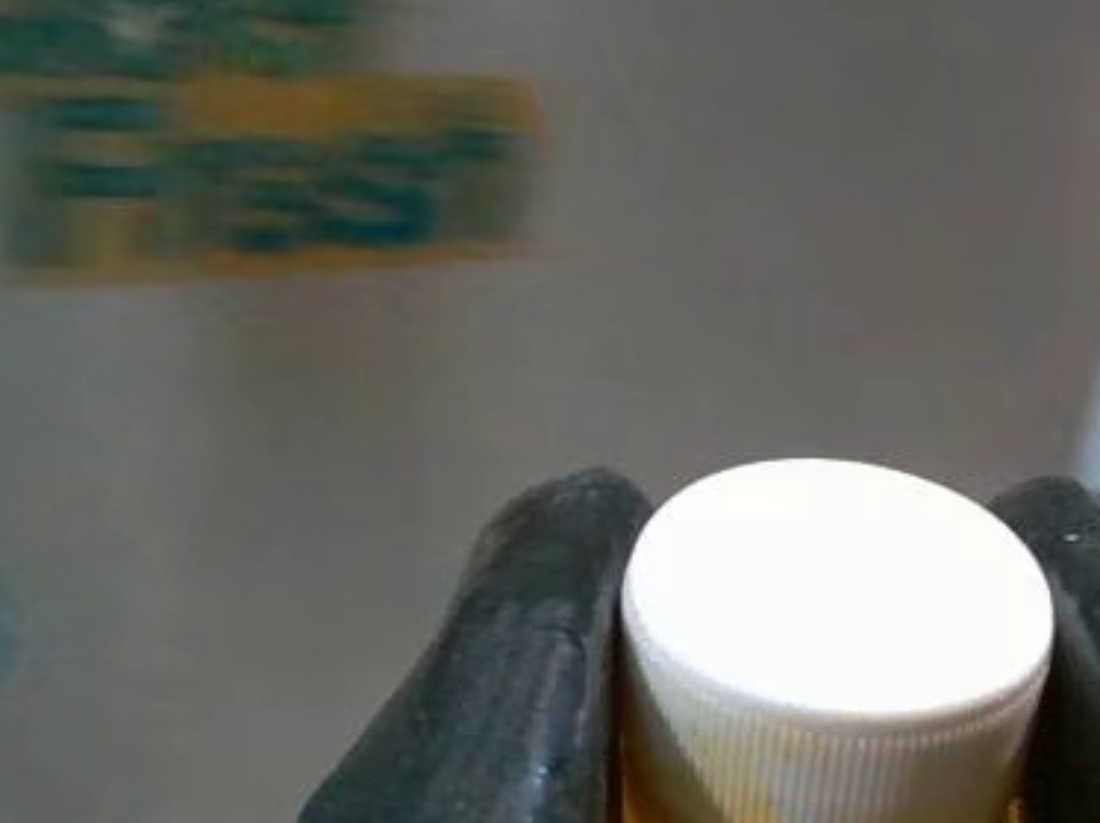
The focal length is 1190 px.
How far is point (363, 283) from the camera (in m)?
0.285
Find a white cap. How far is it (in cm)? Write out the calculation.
Position in the image: (833, 621)
Opposite edges: (628, 640), (1025, 739)
Apparent size = sqrt((1025 - 628)**2 + (739 - 640)**2) = 409 px
Actual size ~ 2.5 cm
Distance from the camera = focal length * actual size / apparent size = 1190 * 2.5 / 409 = 7.3 cm
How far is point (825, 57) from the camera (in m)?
0.317
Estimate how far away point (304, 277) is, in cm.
27.8
